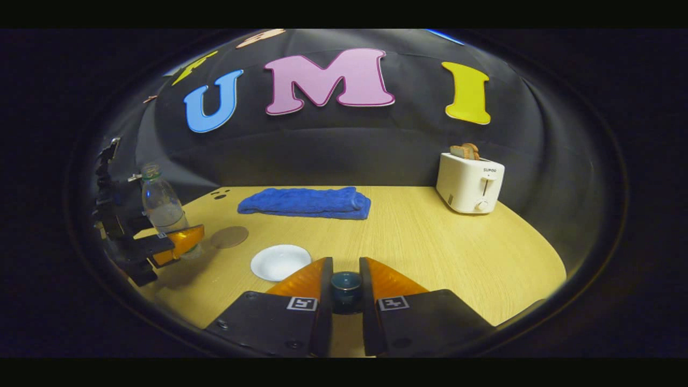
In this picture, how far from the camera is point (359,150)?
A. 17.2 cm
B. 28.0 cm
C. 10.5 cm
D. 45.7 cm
D
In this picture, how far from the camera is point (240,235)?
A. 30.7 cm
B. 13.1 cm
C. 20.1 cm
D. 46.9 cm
A
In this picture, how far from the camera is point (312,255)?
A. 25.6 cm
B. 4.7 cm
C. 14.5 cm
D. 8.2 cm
A
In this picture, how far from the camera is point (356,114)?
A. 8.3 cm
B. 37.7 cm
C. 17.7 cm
B
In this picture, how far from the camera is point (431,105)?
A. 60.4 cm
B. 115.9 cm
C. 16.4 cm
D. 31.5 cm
D
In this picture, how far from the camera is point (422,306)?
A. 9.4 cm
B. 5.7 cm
B
